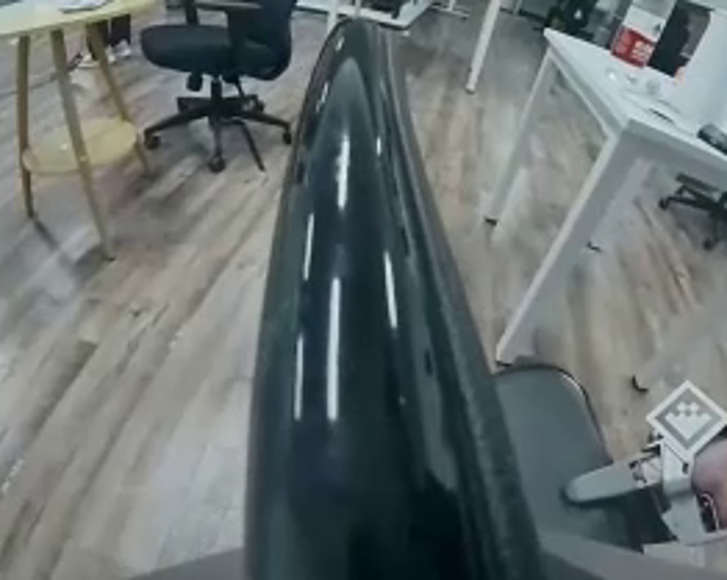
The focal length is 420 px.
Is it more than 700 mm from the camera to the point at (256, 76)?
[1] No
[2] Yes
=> [2] Yes
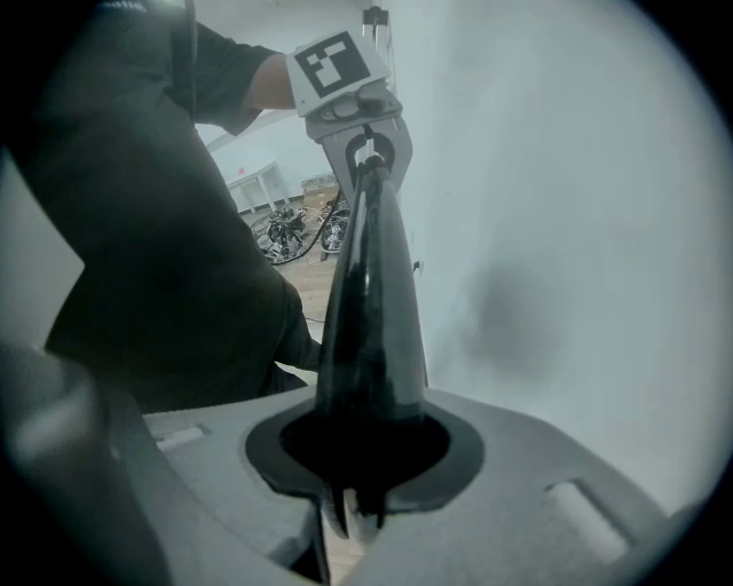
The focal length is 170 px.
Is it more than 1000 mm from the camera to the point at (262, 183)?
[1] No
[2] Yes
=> [2] Yes
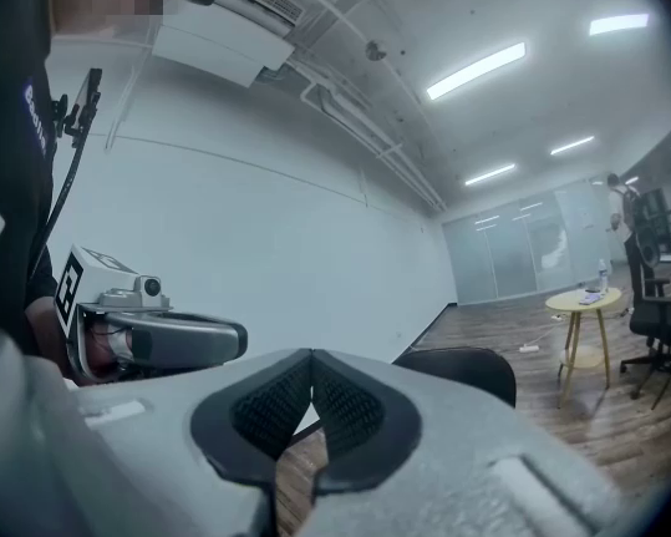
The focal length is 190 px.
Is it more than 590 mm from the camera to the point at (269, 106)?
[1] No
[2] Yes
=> [2] Yes
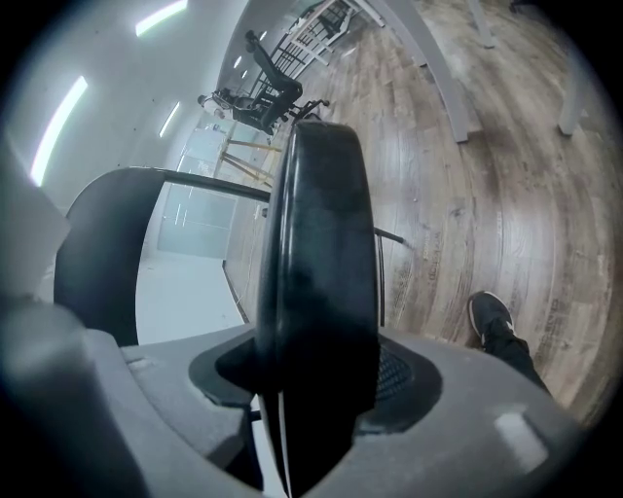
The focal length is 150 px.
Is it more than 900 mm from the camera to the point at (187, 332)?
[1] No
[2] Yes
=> [2] Yes
